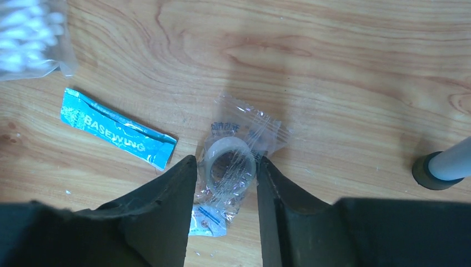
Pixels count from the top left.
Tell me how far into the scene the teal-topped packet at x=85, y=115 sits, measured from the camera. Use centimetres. Roughly 15.1 cm
